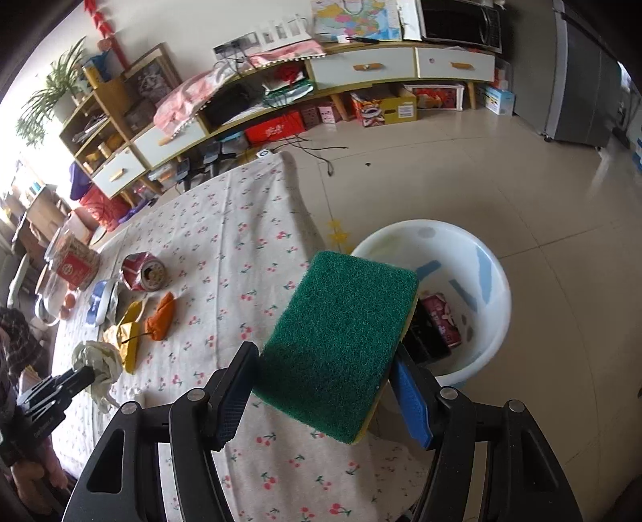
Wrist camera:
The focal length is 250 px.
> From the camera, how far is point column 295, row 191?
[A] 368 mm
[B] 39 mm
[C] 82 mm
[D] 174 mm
[A] 368 mm
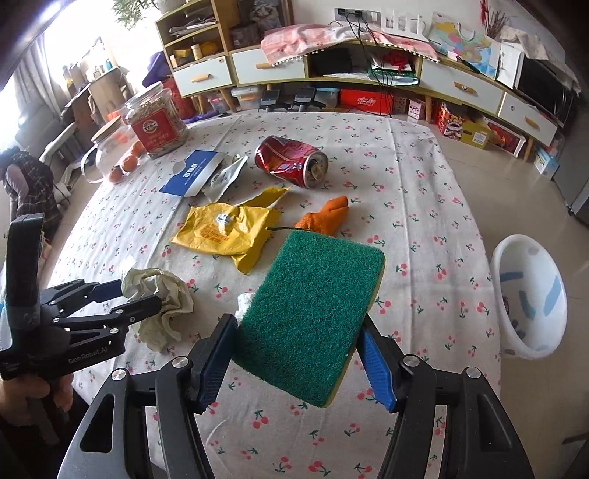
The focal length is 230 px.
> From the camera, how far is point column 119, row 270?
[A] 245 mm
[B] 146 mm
[A] 245 mm
